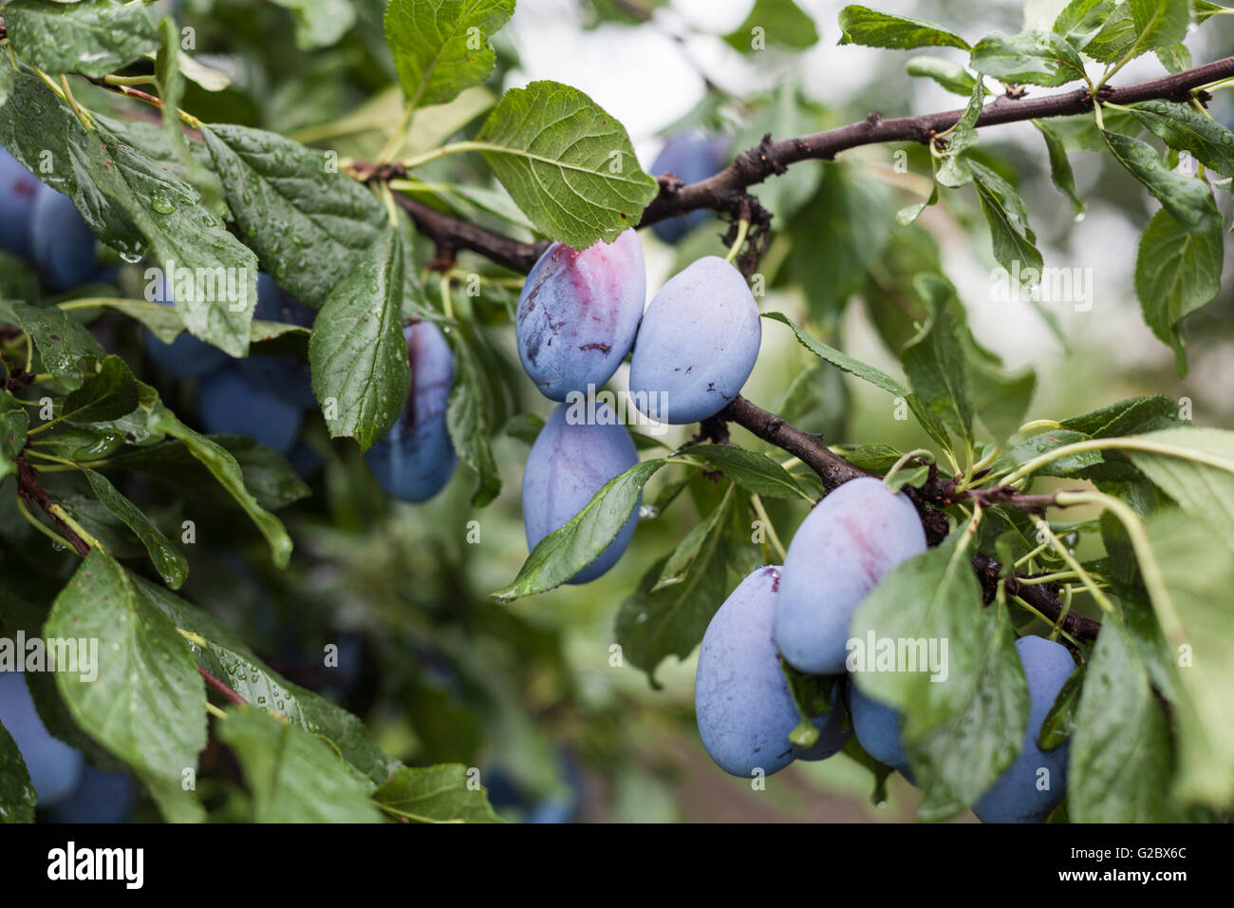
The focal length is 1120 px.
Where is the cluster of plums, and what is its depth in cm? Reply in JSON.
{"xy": [821, 641], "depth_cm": 23.9}
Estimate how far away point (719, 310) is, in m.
0.28
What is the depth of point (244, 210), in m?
0.29
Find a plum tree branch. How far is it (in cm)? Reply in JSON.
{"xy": [922, 501], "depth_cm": 26.7}
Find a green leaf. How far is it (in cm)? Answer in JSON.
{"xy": [969, 689], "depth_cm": 22.2}
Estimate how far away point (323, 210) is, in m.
0.31
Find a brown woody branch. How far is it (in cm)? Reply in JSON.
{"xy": [46, 504], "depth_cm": 27.0}
